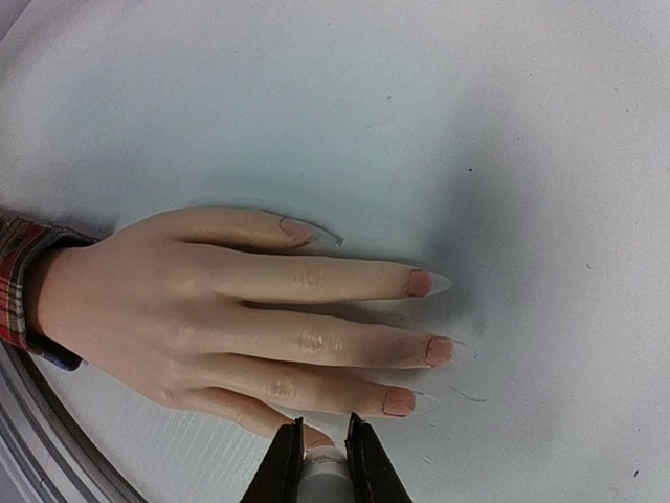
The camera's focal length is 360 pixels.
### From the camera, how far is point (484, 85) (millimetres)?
151

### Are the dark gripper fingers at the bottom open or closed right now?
The gripper is slightly open, with a gap between its two dark fingertips.

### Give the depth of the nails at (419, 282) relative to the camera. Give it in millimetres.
130

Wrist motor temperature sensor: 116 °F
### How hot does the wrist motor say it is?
116 °F

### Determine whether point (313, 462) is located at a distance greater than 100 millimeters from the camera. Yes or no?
No

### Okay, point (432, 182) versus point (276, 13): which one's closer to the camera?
point (432, 182)

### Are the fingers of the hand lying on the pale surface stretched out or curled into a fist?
The fingers are stretched out.

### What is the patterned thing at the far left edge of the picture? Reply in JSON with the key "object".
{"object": "plaid sleeve cuff"}

